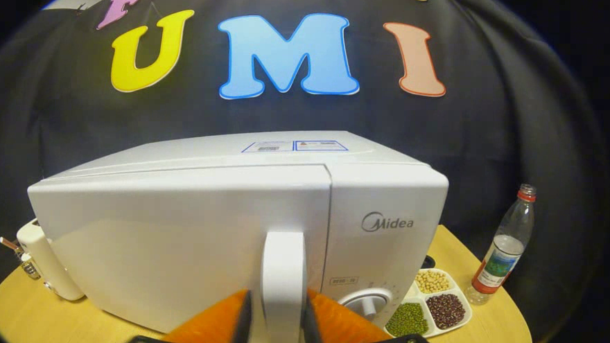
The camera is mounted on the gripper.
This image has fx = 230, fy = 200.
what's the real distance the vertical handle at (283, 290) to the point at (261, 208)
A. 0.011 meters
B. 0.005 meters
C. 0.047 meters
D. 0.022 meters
C
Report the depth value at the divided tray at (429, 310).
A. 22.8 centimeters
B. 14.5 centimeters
A
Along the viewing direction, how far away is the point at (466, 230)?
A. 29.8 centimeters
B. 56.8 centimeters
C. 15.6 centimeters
B
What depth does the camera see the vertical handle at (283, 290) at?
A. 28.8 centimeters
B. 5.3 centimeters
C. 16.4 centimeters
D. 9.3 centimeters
D
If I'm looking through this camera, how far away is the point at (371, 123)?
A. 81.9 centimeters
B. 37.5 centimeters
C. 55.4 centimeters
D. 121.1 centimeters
C
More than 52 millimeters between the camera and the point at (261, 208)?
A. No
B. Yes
B
